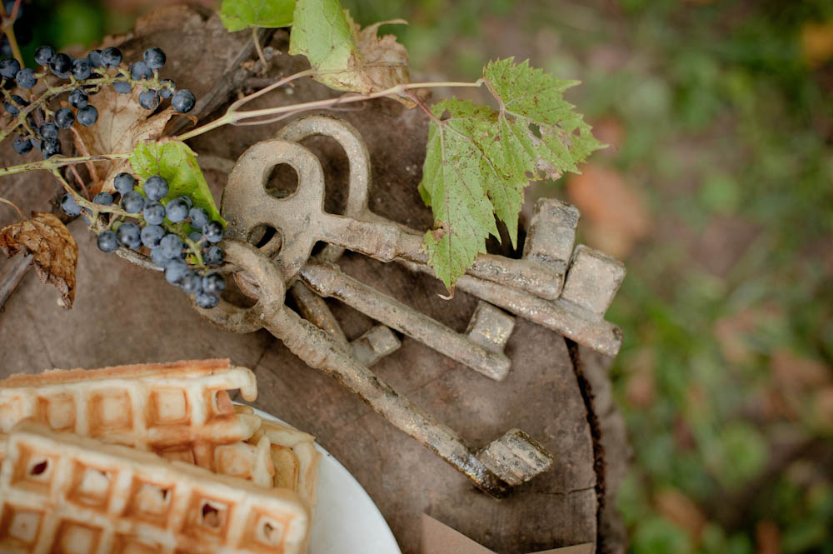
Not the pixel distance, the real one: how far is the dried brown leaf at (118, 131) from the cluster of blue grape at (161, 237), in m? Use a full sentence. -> A string stretched from the dried brown leaf at (118, 131) to the cluster of blue grape at (161, 237) would measure 0.066 m.
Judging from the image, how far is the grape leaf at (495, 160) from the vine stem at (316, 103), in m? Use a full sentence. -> The vine stem at (316, 103) lies at a distance from the grape leaf at (495, 160) of about 0.075 m.
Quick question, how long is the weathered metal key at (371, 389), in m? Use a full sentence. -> In the real world, the longest dimension of the weathered metal key at (371, 389) is about 0.153 m.
